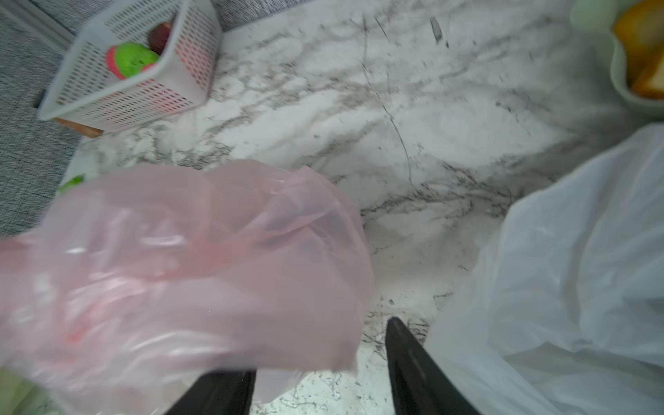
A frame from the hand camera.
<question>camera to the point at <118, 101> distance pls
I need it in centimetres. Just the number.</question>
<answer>42</answer>
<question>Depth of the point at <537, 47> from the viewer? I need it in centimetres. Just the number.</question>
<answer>26</answer>
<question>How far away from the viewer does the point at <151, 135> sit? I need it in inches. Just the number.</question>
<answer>19</answer>
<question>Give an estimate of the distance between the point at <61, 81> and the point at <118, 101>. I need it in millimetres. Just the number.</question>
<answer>207</answer>
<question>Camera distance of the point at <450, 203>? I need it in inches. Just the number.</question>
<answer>9</answer>
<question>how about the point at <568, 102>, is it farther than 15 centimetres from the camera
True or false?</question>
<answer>True.</answer>
